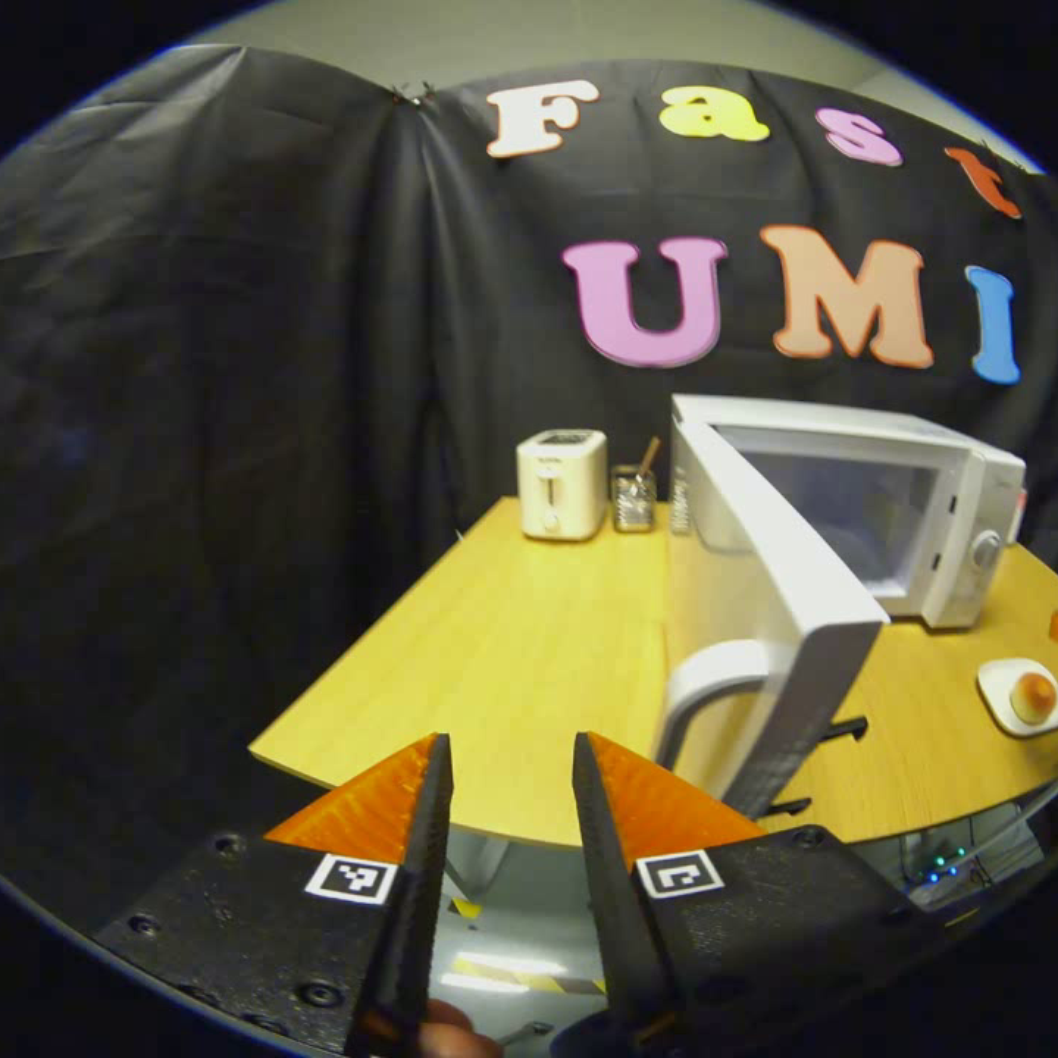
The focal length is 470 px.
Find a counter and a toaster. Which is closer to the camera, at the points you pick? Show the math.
Counter: at (481, 661), depth ≈ 44.6 cm
Toaster: at (562, 484), depth ≈ 69.9 cm
Compare the depths: 44.6 < 69.9
Closer: counter
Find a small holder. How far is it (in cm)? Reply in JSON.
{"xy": [632, 497], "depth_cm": 75.9}
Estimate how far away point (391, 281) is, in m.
0.842
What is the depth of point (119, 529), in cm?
41.9
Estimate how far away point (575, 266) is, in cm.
81.5
